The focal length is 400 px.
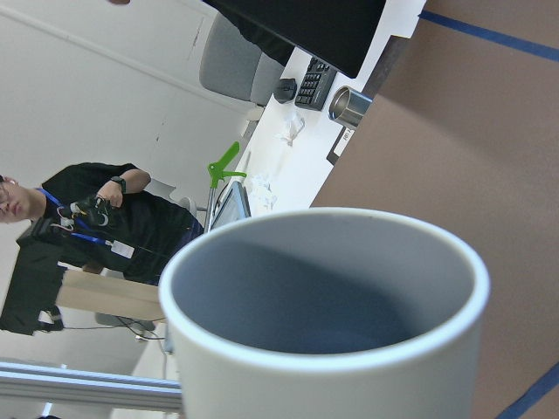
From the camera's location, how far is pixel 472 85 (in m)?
0.429

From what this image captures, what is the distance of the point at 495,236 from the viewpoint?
35.5 cm

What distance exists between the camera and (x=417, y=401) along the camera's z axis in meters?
0.085

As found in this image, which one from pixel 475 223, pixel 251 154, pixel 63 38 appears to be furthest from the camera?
pixel 63 38

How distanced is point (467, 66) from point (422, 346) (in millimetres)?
438

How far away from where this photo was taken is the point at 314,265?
0.145 meters

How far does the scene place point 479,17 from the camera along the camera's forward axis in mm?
444

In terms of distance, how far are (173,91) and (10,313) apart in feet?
4.759

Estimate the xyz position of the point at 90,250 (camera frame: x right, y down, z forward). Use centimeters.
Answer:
(-78.6, 17.4, 167.0)

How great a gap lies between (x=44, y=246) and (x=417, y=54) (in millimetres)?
1200

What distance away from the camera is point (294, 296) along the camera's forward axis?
149mm

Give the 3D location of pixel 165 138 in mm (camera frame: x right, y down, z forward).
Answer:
(-694, -420, 2435)

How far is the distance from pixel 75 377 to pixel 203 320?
0.717 metres

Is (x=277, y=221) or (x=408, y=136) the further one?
(x=408, y=136)

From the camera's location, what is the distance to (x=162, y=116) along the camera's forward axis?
237.1cm

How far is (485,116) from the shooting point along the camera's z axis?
40.3cm

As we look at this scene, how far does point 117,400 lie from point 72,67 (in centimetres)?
194.0

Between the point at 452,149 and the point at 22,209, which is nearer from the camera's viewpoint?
the point at 452,149

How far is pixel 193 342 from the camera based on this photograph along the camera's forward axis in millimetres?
90

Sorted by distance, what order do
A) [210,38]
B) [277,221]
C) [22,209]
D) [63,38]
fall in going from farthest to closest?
[63,38] → [210,38] → [22,209] → [277,221]

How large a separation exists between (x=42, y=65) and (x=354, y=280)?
2438 millimetres

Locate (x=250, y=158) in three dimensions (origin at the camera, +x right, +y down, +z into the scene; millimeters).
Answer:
(-94, -153, 1246)

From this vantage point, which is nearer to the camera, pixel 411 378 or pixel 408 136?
pixel 411 378
